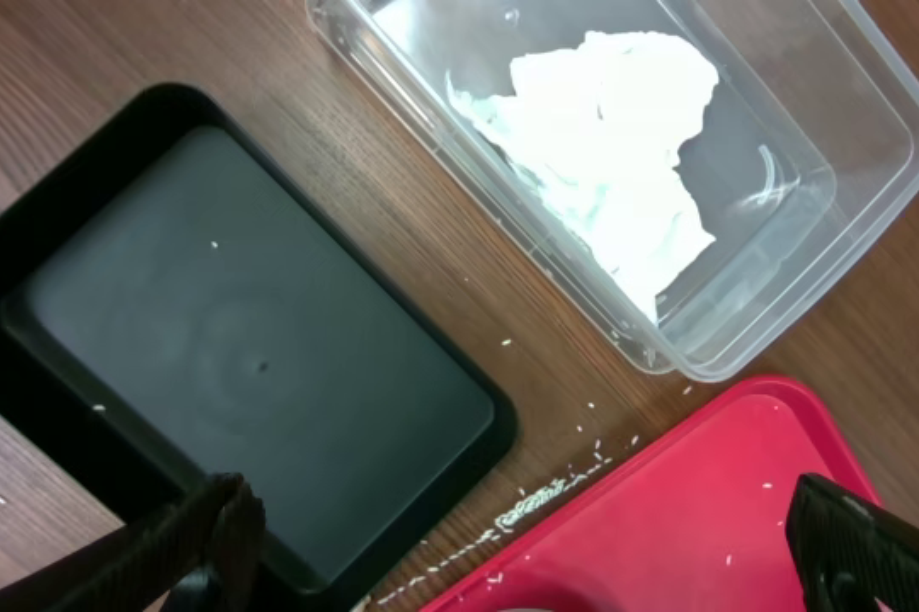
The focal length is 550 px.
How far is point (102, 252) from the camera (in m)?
0.311
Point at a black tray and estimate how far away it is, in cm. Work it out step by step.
Position in the image: (208, 345)
Edge pixels: (36, 187), (401, 555)
Size in the image = sqrt((401 - 36)^2 + (555 - 187)^2) = 518 px
True size: about 28.0 cm
Depth = focal length * true size / size in the image = 550 * 28.0 / 518 = 29.7 cm
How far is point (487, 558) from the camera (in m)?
0.348
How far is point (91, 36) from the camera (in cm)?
30.8
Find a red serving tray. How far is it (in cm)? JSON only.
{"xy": [666, 541], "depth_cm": 36.3}
